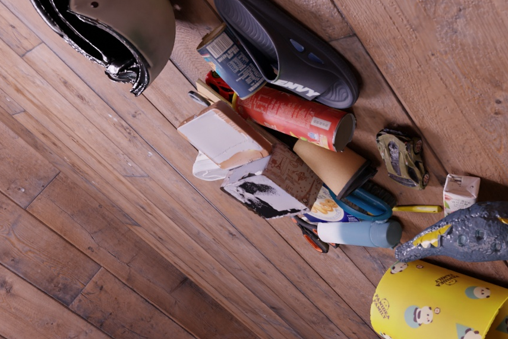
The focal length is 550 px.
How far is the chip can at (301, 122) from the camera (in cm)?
93.9
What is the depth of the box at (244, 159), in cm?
103.5
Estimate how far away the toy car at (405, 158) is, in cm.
89.9
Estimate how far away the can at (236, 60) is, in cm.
89.1
